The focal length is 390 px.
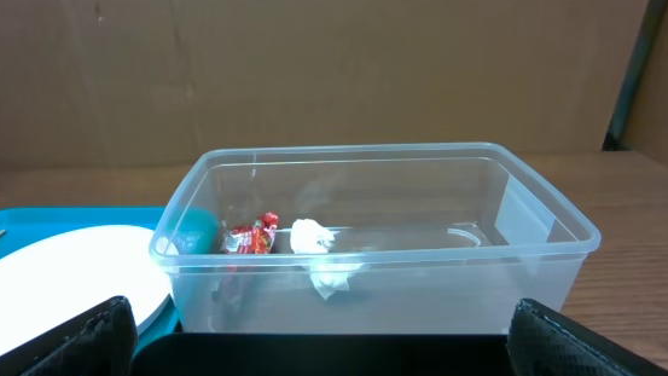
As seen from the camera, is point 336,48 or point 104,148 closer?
point 336,48

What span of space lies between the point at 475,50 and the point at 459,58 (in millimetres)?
24

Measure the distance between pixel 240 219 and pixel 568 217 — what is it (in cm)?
31.3

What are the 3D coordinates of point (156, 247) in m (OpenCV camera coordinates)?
(-0.123, 0.041, 0.267)

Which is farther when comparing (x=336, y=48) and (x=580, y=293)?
(x=336, y=48)

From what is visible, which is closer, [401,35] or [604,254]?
[604,254]

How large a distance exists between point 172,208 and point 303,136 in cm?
33.1

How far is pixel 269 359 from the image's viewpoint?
0.267m

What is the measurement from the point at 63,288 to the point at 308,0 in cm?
43.8

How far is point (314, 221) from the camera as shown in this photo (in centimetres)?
41.7

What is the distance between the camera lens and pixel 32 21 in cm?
50.3

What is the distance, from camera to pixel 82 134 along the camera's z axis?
1.929 ft

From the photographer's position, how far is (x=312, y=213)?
1.457 feet

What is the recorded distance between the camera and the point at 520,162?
0.375 m

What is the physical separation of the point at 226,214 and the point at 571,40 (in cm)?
54.0

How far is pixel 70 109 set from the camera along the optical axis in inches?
22.33

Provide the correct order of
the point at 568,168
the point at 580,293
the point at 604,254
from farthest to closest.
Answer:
the point at 568,168
the point at 604,254
the point at 580,293

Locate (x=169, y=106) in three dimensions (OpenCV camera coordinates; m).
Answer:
(-0.247, -0.122, 0.575)

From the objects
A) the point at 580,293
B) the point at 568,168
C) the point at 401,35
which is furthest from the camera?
the point at 568,168

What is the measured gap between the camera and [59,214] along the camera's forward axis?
460mm

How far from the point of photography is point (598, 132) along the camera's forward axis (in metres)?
0.640

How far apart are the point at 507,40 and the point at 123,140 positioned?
595 mm

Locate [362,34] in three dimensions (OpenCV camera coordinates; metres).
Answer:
(0.040, -0.215, 0.542)
